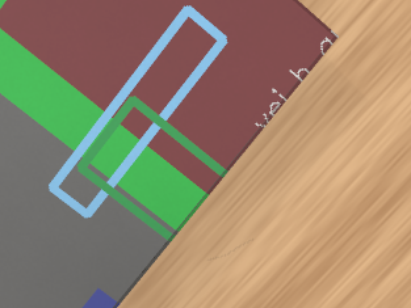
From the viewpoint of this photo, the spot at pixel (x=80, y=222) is 12 centimetres away.
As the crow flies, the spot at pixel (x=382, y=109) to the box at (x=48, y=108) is 9 centimetres.
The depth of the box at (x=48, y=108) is 12 centimetres.
